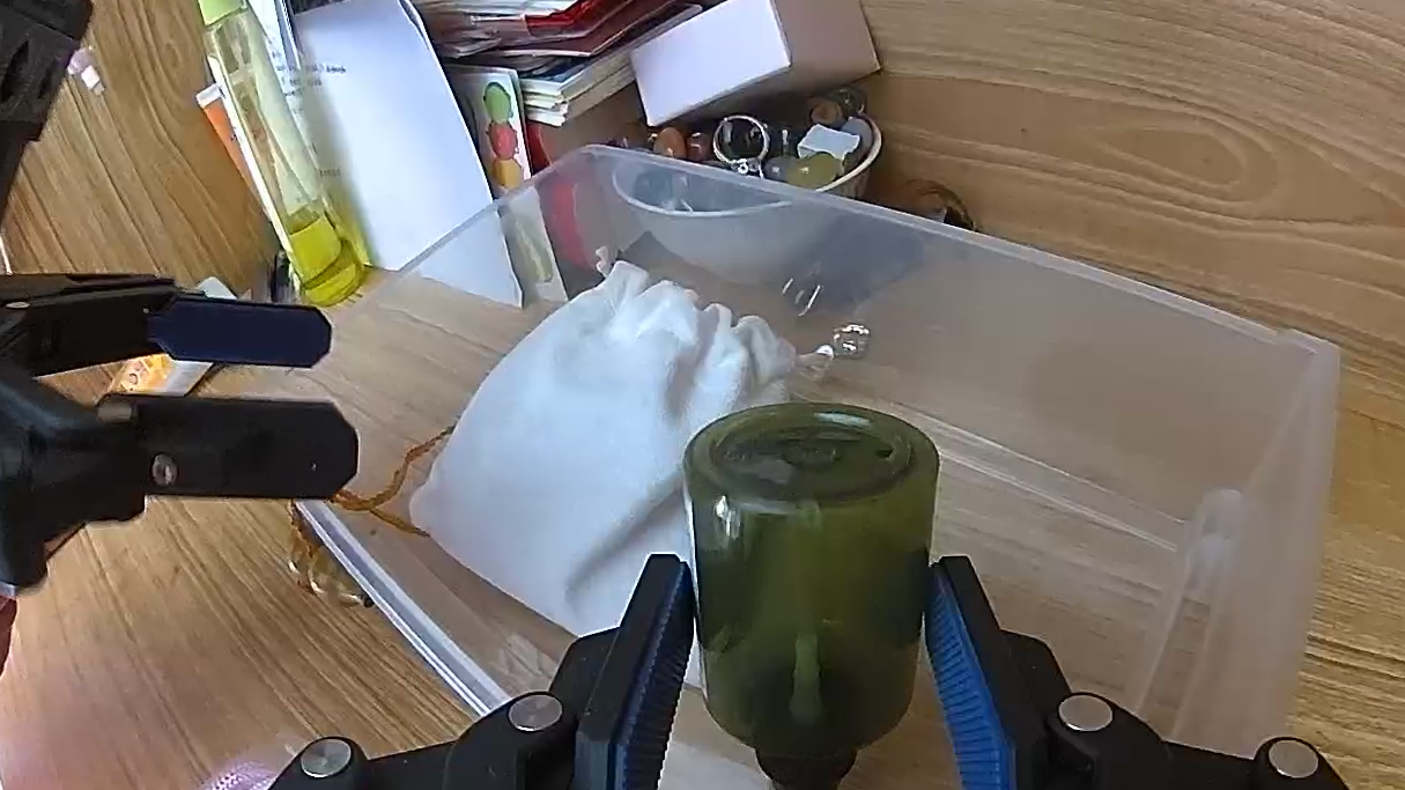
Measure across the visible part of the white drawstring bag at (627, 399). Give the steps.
Physical span ≈ 9.6 cm
Edge pixels: (508, 595), (694, 292)
Span in pixels = √((694 − 508)² + (595 − 292)²) = 356 px
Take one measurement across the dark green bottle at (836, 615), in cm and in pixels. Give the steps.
Physical span ≈ 3.6 cm
Edge pixels: (699, 615), (923, 615)
Span in pixels = 923 − 699 = 224 px
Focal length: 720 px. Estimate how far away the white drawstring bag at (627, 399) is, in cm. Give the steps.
Distance from the camera = focal length × physical span ÷ span in pixels = 720 × 9.6 ÷ 356 = 19.4 cm
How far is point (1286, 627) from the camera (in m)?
0.10
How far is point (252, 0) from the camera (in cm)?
21.9
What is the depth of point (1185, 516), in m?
0.19
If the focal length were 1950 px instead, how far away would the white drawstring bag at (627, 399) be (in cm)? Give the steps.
Distance from the camera = focal length × physical span ÷ span in pixels = 1950 × 9.6 ÷ 356 = 52.6 cm
